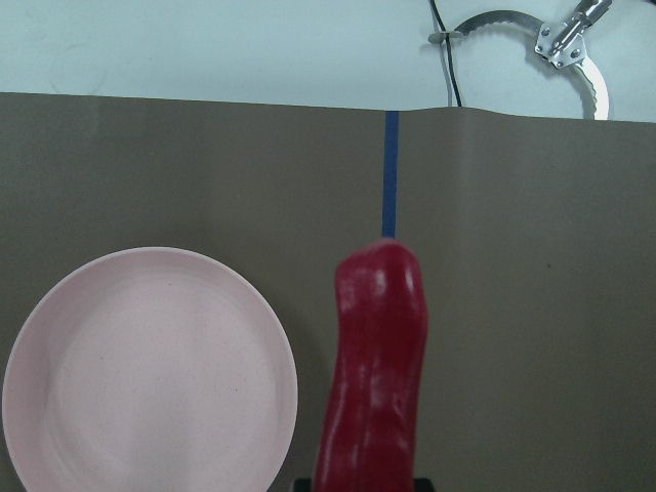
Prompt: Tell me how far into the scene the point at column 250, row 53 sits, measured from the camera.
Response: approx. 0.488 m

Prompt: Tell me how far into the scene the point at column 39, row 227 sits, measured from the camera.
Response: approx. 0.367 m

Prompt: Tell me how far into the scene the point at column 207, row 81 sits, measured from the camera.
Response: approx. 0.485 m

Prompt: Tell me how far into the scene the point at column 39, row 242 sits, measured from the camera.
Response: approx. 0.365 m

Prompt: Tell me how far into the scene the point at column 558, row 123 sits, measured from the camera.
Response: approx. 0.369 m

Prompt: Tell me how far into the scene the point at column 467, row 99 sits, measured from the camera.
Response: approx. 0.478 m

